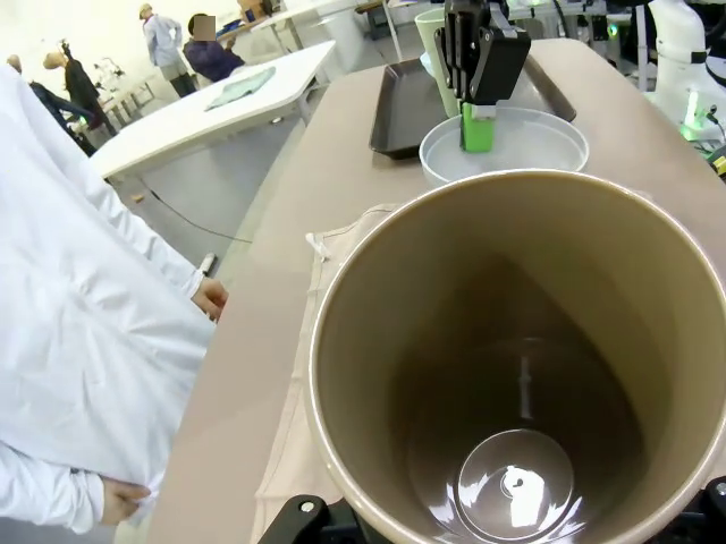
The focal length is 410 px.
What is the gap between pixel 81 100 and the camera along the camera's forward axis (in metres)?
3.41

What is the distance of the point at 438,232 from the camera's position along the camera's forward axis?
3.98 inches

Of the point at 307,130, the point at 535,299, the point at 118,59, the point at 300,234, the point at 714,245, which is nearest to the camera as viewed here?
the point at 535,299

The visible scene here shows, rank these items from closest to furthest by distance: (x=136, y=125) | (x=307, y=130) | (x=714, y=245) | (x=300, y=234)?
1. (x=714, y=245)
2. (x=300, y=234)
3. (x=307, y=130)
4. (x=136, y=125)

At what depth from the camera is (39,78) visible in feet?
10.55

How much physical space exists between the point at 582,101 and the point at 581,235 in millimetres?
579

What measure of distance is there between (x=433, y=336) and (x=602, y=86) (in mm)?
663

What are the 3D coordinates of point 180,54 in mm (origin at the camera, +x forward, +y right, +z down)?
(4118, -2198, -2705)

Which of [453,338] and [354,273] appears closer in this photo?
[354,273]

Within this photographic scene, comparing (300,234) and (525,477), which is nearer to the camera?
(525,477)

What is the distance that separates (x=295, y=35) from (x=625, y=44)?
10.036 ft

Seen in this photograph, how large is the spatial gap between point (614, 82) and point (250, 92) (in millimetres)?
1011

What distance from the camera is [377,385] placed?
100 mm

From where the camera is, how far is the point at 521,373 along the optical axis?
0.13 m

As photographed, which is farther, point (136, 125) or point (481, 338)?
point (136, 125)

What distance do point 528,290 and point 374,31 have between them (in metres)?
4.89

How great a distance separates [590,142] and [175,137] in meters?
1.13

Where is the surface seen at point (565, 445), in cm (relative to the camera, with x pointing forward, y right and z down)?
(12.3, 7.1, 5.8)

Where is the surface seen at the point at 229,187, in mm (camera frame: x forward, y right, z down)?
(2658, -906, -620)

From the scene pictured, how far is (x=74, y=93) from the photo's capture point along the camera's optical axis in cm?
334.8

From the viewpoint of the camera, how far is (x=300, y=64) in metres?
1.23

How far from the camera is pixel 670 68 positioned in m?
0.57

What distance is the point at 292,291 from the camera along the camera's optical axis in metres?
0.40
